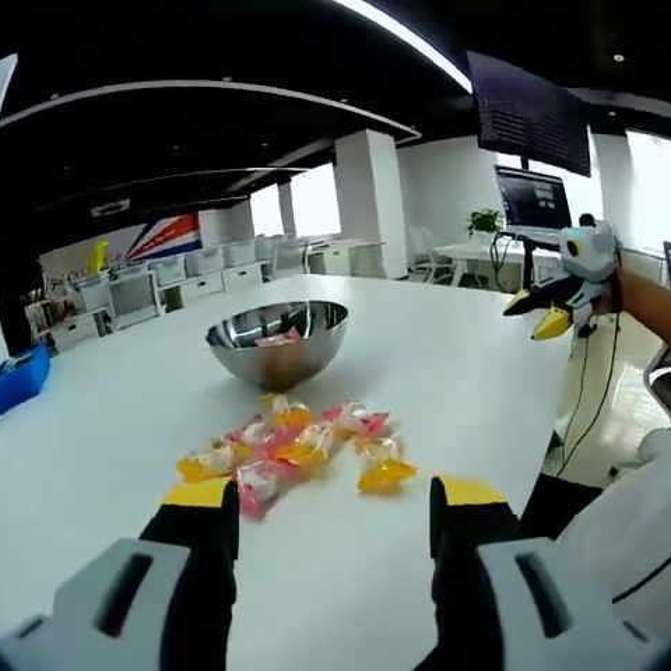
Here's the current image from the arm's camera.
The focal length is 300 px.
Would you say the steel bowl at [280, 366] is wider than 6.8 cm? Yes
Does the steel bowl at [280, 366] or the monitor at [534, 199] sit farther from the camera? The monitor is farther.
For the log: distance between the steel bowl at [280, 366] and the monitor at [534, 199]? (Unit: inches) They're about 40.3 in apart.
